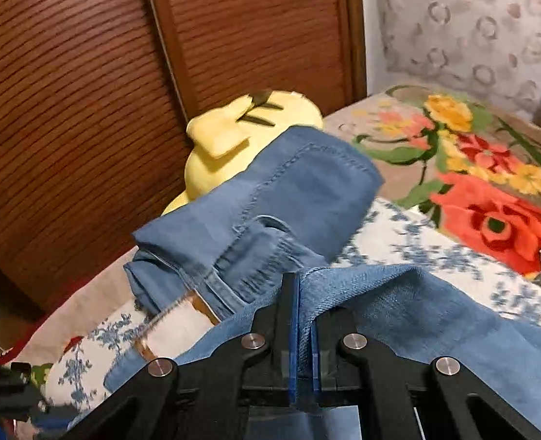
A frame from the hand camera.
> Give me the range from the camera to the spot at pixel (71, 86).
52.0 cm.
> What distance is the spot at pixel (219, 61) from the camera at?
71.2 cm.
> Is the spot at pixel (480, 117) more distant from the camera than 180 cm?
Nope.
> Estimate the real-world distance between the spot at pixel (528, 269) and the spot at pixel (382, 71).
178.6 cm.
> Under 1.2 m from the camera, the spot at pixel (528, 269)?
Yep.
